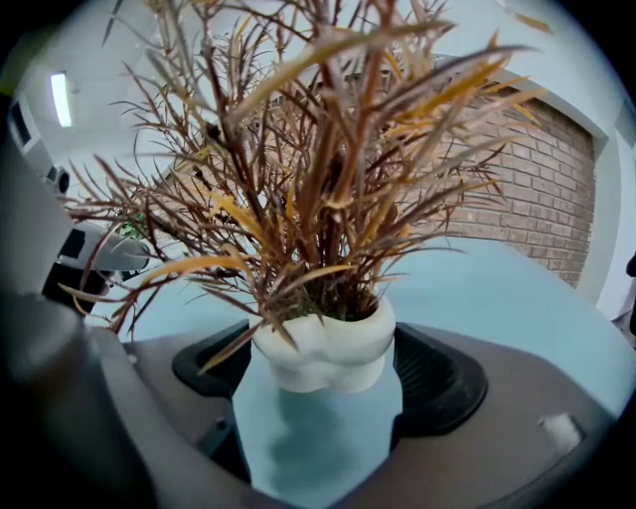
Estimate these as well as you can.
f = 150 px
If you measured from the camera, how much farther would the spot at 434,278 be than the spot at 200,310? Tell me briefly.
35 mm behind.
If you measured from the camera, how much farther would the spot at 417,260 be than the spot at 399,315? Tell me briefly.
134 mm behind.
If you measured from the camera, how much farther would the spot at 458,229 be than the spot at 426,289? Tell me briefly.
239 mm behind.
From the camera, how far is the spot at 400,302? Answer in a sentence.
The spot at 400,302 sits about 185 mm away.
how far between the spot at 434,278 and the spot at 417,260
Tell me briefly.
Just about 79 mm.
